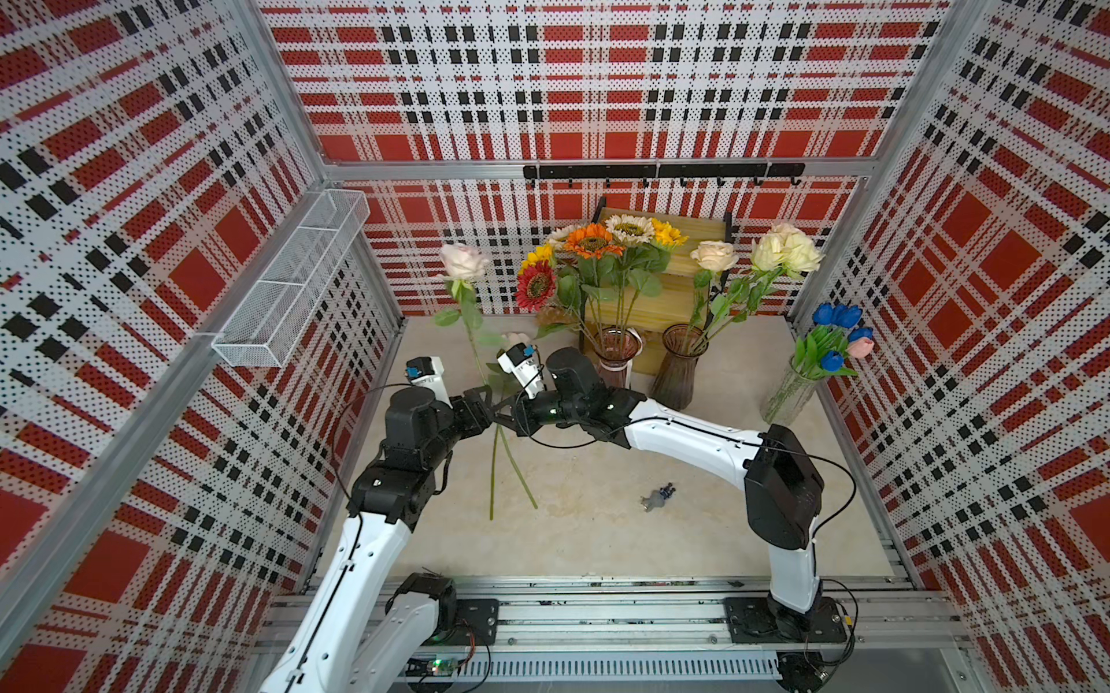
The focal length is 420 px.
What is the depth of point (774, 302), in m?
1.250
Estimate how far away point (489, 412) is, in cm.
68.4
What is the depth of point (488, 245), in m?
1.107
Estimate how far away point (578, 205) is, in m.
1.016
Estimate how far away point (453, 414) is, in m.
0.657
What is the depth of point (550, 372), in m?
0.639
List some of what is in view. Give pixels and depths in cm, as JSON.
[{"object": "orange flower in pile", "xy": [591, 243], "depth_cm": 75.2}, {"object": "beige daisy flower", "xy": [635, 233], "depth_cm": 74.9}, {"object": "yellow flower back", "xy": [544, 251], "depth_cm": 75.4}, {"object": "clear glass vase", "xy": [798, 391], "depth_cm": 89.7}]
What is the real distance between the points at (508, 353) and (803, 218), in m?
0.818
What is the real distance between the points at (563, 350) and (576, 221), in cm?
51.4
